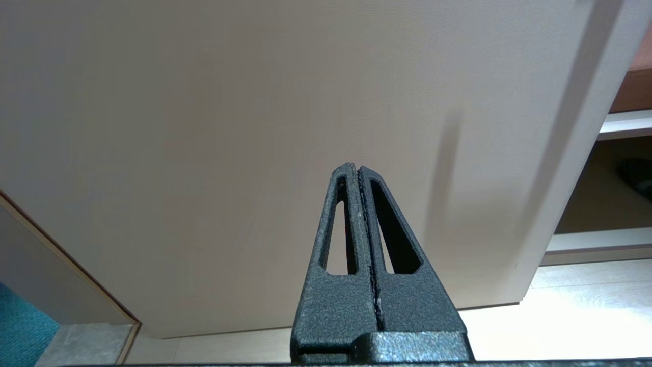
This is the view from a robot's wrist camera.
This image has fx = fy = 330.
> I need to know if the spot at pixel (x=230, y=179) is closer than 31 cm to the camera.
no
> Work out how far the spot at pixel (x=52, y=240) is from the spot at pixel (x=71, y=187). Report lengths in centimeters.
About 19.2 cm apart.
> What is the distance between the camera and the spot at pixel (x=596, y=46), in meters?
Depth: 0.407 m.
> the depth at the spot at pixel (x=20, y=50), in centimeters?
40.5 cm from the camera.
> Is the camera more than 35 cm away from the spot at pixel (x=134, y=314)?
yes
